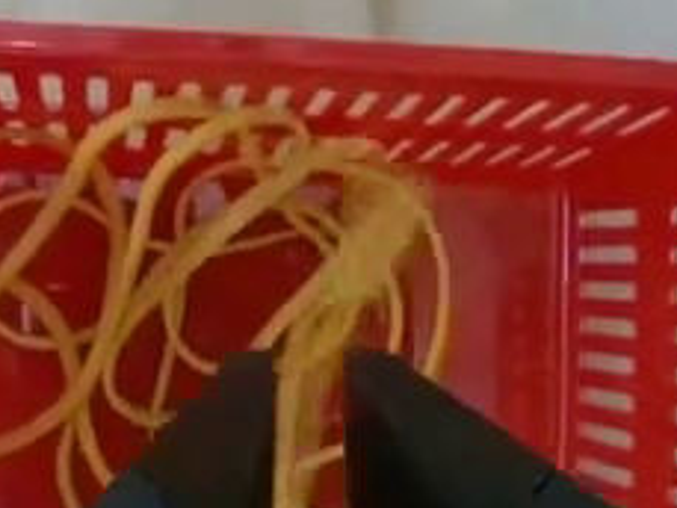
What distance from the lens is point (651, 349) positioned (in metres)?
0.183

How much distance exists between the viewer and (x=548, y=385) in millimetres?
204

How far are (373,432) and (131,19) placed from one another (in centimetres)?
12.3

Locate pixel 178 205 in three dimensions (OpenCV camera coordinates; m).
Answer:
(-0.030, -0.009, 0.176)

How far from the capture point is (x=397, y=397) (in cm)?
9.2

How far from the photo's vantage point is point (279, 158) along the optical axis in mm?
166

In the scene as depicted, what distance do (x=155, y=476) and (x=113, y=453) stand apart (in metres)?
0.114

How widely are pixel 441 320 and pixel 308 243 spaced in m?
0.030

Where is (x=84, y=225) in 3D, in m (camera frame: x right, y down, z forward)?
(-0.048, -0.005, 0.176)

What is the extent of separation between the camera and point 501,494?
0.238 feet

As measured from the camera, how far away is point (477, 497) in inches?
2.84

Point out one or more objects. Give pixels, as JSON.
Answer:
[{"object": "yellowish-tan strand", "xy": [320, 329]}]

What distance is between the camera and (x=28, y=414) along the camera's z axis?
0.585ft

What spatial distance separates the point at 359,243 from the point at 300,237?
12mm

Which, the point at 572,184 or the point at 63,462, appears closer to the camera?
the point at 63,462

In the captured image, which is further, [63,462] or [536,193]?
[536,193]

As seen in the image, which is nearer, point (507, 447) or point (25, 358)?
point (507, 447)

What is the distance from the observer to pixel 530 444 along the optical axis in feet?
0.667
